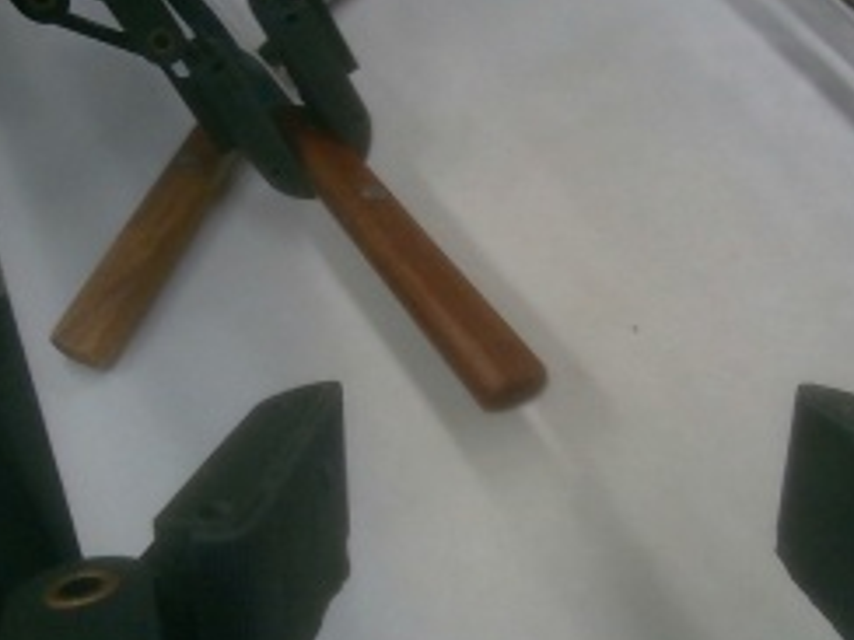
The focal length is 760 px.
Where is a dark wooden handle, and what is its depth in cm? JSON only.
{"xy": [113, 302], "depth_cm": 19.7}
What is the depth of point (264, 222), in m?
0.21
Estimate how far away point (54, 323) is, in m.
0.21
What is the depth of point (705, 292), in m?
0.18
